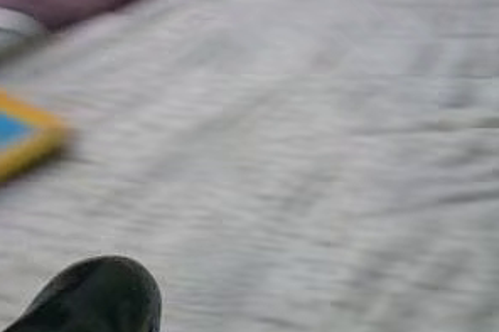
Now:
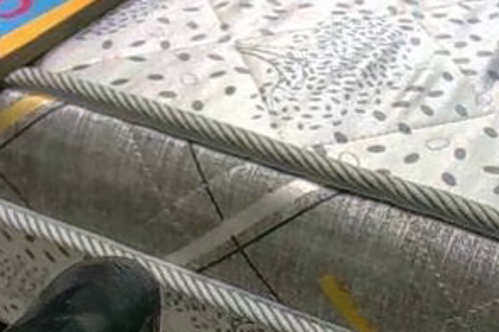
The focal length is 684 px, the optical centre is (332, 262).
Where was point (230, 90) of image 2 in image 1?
hidden
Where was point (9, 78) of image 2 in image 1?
out of view
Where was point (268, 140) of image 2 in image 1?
out of view
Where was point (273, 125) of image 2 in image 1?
out of view
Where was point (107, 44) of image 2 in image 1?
out of view
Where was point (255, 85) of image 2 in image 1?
hidden
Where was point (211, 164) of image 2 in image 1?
out of view
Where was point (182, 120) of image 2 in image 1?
out of view
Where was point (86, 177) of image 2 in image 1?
out of view
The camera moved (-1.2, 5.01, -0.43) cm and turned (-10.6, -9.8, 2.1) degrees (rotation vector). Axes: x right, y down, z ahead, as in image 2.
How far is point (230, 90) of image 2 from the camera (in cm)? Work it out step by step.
Match in image 1: hidden, so can't triangulate
Estimated depth: about 32.1 cm
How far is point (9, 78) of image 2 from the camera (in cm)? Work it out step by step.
Match in image 1: out of view, so can't triangulate
Estimated depth: about 32.7 cm
